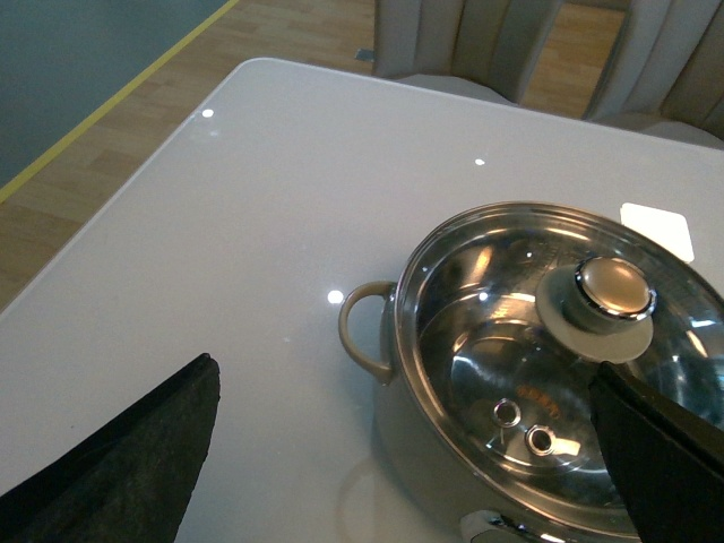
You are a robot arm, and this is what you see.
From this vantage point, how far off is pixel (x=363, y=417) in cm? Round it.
40 cm
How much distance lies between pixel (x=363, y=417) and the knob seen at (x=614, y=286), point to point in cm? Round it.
23 cm
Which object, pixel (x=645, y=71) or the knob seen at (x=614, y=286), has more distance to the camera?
pixel (x=645, y=71)
